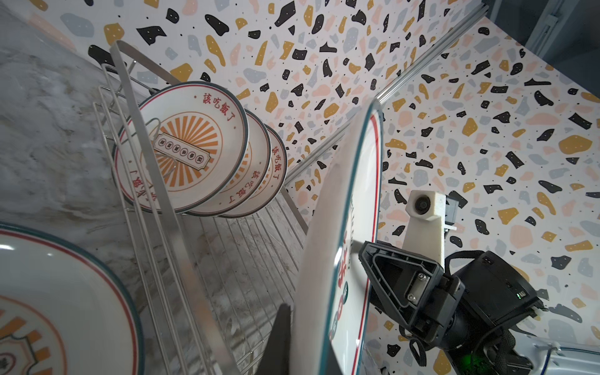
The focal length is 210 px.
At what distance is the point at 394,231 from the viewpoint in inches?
30.64

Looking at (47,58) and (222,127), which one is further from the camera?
(47,58)

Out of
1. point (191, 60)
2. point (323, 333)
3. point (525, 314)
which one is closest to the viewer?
point (323, 333)

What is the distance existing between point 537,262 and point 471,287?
1.990ft

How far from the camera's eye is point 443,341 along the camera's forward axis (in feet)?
0.804

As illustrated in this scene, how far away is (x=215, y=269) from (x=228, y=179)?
15.8cm

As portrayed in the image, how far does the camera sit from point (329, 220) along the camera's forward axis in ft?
0.245

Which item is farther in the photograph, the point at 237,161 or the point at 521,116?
the point at 521,116

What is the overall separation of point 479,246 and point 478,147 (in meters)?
0.311

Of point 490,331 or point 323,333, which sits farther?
point 490,331

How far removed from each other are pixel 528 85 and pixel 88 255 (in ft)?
3.735

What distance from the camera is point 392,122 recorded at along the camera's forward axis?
0.845m

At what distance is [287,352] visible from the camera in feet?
0.223

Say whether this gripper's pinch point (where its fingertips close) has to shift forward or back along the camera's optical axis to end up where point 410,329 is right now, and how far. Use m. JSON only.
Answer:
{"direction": "forward", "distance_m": 0.106}

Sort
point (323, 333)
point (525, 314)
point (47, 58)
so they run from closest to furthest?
point (323, 333), point (525, 314), point (47, 58)

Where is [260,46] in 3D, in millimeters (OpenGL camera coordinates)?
(-89, 352, -523)

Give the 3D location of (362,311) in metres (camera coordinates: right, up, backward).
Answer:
(0.065, -0.105, -0.207)

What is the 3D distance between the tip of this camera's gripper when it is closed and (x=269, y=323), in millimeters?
304

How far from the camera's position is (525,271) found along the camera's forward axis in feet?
1.982

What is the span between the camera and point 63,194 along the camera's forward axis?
222 millimetres

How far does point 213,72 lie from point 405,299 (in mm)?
581

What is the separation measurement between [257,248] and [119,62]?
345 millimetres

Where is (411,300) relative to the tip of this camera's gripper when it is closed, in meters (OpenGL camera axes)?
(0.109, -0.039, -0.103)

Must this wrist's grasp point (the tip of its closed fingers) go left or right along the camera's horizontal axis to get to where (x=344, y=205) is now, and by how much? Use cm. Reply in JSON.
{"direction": "right", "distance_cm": 1.8}

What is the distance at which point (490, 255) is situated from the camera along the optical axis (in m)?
0.247

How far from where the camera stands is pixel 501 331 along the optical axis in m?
0.236

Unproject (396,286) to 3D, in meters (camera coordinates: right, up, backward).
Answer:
(0.098, -0.081, -0.204)
